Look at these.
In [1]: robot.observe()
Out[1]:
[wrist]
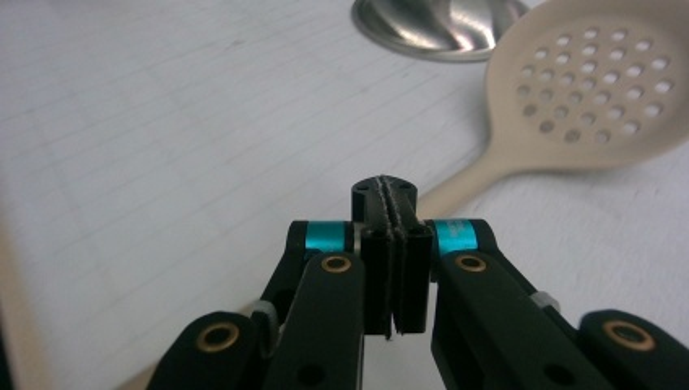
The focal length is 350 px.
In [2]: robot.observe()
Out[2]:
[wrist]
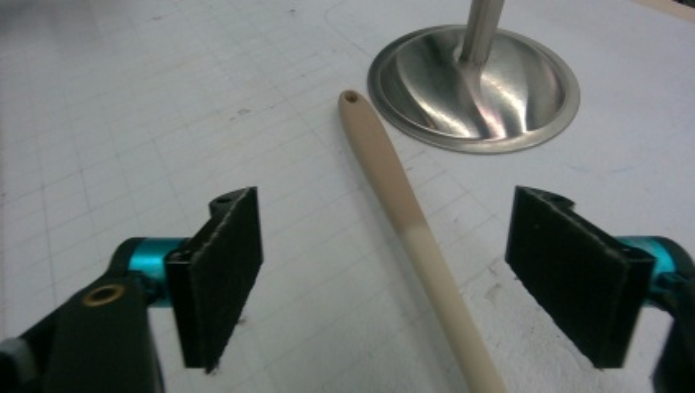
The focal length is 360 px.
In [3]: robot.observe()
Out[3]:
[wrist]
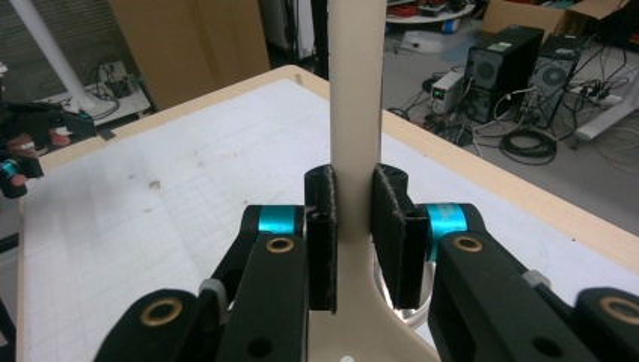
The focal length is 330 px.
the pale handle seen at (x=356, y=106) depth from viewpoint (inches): 3.8
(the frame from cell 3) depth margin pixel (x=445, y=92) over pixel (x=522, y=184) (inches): 47.1
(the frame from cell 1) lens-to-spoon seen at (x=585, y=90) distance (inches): 6.9
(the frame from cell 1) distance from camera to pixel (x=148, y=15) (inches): 11.5
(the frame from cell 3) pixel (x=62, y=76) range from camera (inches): 74.6
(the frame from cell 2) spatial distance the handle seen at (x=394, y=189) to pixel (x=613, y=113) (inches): 6.3
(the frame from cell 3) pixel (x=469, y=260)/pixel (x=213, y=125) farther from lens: pixel (x=213, y=125)
